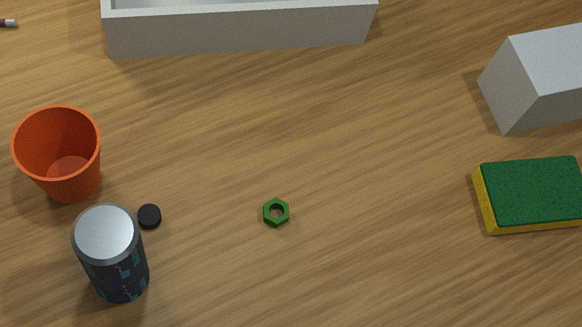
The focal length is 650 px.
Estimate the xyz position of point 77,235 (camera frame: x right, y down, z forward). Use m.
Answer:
(-0.167, 0.056, 0.507)

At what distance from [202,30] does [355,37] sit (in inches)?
7.29

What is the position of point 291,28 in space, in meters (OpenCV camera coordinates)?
(0.001, -0.154, 0.738)

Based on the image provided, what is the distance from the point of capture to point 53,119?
2.039ft

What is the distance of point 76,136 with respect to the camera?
0.65m

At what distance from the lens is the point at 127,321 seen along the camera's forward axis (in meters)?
0.61

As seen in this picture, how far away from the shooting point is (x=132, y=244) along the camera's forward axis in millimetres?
511

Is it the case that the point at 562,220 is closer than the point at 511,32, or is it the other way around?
the point at 562,220

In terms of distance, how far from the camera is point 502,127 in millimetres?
755

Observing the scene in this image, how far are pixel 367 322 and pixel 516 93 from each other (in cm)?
30.0

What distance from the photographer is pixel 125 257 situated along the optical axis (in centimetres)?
50.8

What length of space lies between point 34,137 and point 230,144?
0.20 m

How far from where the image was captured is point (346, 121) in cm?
74.0

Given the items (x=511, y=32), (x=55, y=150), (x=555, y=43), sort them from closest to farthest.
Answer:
(x=55, y=150) < (x=555, y=43) < (x=511, y=32)

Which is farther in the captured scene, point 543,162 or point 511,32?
point 511,32

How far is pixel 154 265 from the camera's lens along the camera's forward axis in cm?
64.0

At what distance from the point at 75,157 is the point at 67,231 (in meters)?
0.08
